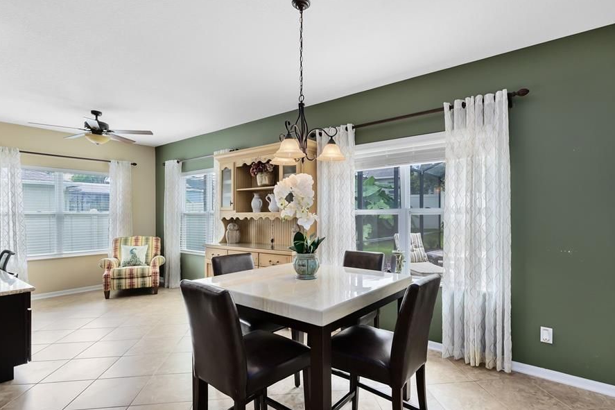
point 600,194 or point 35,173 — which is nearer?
point 600,194

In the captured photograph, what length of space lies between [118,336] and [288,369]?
8.95 ft

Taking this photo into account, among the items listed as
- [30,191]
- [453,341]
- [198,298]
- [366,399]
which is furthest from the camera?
[30,191]

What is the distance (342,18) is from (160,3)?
45.3 inches

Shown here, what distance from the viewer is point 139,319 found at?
4096mm

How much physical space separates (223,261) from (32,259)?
13.9ft

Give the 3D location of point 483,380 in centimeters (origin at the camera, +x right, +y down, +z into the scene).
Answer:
(134, 134, 245)

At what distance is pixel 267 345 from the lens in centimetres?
177

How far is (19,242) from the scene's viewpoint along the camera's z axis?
189 inches

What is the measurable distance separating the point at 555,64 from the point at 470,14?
34.9 inches

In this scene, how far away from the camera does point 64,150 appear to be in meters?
5.42

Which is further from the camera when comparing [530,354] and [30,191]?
[30,191]

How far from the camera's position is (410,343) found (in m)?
1.55

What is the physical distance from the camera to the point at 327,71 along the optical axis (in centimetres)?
311

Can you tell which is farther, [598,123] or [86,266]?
[86,266]

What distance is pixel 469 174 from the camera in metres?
2.76

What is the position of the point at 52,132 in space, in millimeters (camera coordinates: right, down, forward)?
(-3911, -1107, 5300)

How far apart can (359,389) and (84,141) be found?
5677 millimetres

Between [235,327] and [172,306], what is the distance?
372 centimetres

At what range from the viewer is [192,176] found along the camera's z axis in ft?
19.3

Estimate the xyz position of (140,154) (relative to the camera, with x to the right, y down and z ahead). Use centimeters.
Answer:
(-308, -92, 630)

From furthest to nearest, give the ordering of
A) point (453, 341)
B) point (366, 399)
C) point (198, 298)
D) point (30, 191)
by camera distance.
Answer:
point (30, 191) → point (453, 341) → point (366, 399) → point (198, 298)

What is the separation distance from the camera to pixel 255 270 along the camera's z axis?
248cm
